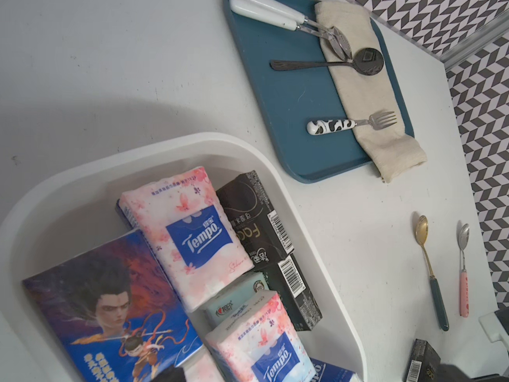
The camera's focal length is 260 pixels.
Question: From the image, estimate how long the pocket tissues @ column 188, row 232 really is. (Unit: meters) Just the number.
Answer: 0.074

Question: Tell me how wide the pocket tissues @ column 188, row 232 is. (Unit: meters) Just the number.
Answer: 0.048

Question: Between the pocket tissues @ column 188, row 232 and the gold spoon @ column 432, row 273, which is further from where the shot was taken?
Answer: gold spoon

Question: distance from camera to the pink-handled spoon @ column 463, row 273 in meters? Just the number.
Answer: 0.510

